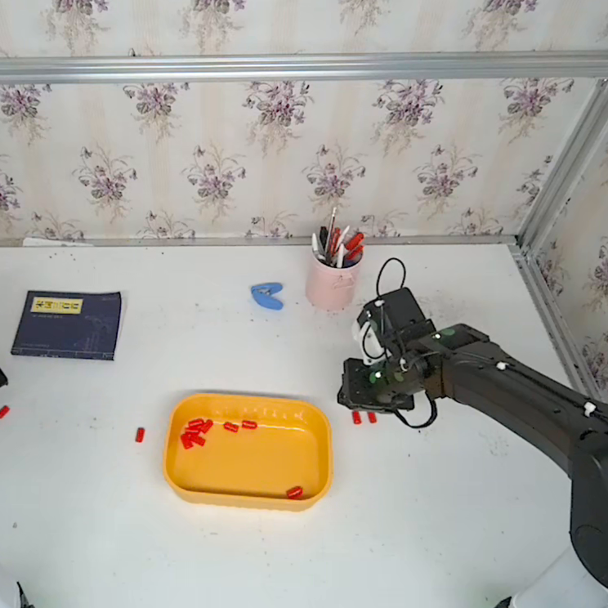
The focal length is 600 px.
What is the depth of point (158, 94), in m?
1.03
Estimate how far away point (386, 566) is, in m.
0.84
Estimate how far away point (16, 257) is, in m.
1.23
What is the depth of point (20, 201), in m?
1.19
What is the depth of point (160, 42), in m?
0.96
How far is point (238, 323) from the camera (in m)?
1.10
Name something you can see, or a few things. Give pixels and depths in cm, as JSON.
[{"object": "dark blue notebook", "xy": [51, 321], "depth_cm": 107.8}, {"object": "blue plastic clip", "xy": [264, 292], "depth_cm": 112.8}, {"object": "pink pen cup", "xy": [328, 288], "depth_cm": 107.7}]
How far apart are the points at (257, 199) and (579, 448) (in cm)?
82.0
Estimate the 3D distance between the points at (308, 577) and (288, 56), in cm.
79.2
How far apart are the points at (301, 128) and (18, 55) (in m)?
0.50
